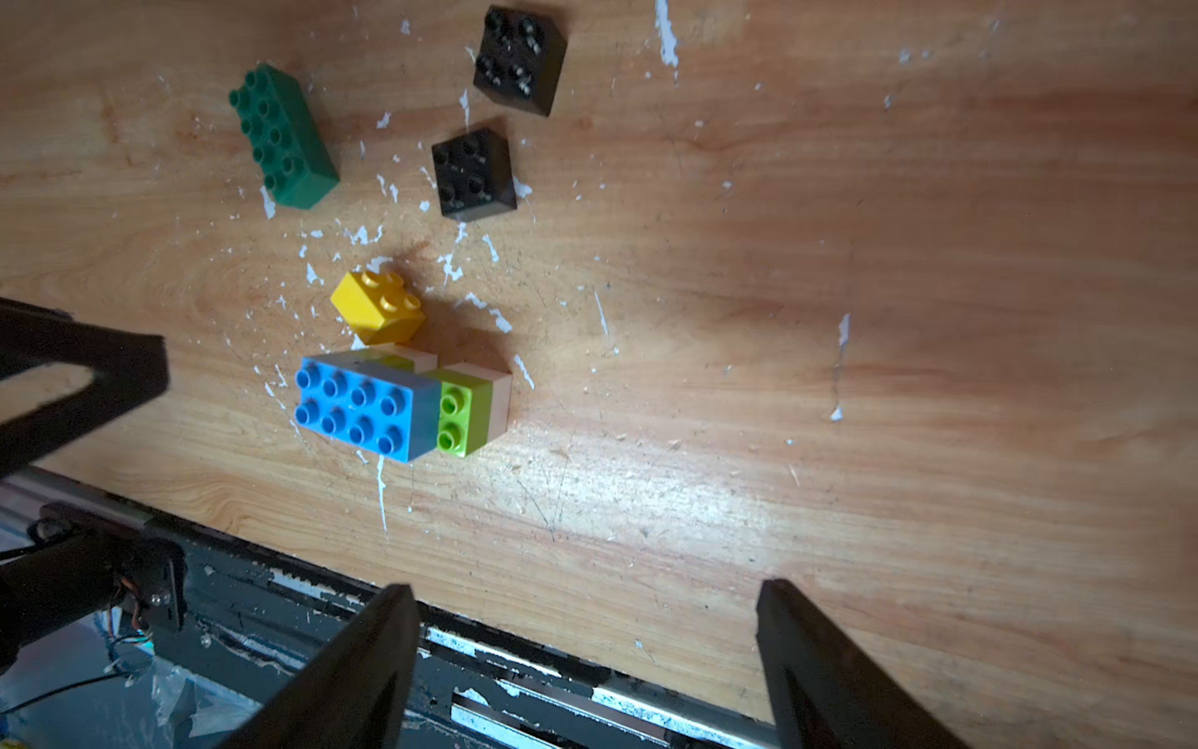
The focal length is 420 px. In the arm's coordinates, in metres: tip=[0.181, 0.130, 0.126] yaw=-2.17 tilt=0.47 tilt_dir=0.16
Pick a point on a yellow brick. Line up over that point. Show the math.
Yellow brick: pixel (376, 305)
Where the gripper would land: (668, 447)
Error right in the picture ≈ -0.143 m
Error up in the picture ≈ 0.062 m
Picture right, in the arm's axes = (cos(yaw), sin(yaw)) = (cos(-2.17), sin(-2.17)) = (-0.564, -0.826)
Picture up, in the arm's axes = (-sin(yaw), cos(yaw)) = (0.826, -0.564)
Move = error right × picture right + error up × picture up = -0.143 × (-0.564, -0.826) + 0.062 × (0.826, -0.564) = (0.132, 0.083) m
Target = tip + move = (0.181, 0.130) + (0.132, 0.083) = (0.313, 0.213) m
Distance to move = √(0.132² + 0.083²) = 0.156 m
Lined up already (within 0.02 m)? 0.156 ≥ 0.02, so no
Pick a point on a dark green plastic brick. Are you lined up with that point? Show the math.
Dark green plastic brick: pixel (268, 102)
Where the gripper would land: (668, 447)
Error right in the picture ≈ -0.217 m
Error up in the picture ≈ 0.163 m
Picture right, in the arm's axes = (cos(yaw), sin(yaw)) = (cos(-2.17), sin(-2.17)) = (-0.564, -0.826)
Picture up, in the arm's axes = (-sin(yaw), cos(yaw)) = (0.826, -0.564)
Move = error right × picture right + error up × picture up = -0.217 × (-0.564, -0.826) + 0.163 × (0.826, -0.564) = (0.257, 0.087) m
Target = tip + move = (0.181, 0.130) + (0.257, 0.087) = (0.438, 0.217) m
Distance to move = √(0.257² + 0.087²) = 0.271 m
Lined up (within 0.02 m)? 0.271 ≥ 0.02, so no
